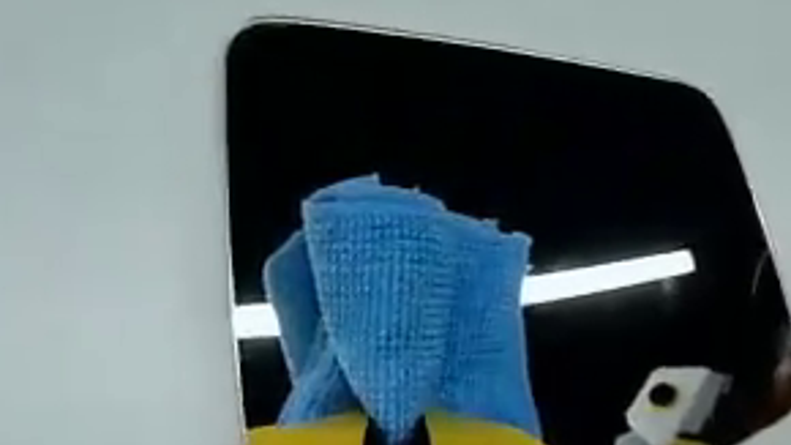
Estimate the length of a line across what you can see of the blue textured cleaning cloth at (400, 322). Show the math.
Actual span ≈ 5.5 cm
Endpoints: (392, 190), (407, 438)
Apparent span = √((407 - 392)² + (438 - 190)²) = 248 px
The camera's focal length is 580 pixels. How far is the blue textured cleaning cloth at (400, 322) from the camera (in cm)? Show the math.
Distance from the camera = focal length × actual span / apparent span = 580 × 5.5 / 248 = 12.9 cm
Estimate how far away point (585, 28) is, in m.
0.251
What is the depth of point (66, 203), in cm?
13.5
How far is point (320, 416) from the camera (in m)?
0.116
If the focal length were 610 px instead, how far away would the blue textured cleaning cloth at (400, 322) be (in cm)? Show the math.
Distance from the camera = focal length × actual span / apparent span = 610 × 5.5 / 248 = 13.5 cm
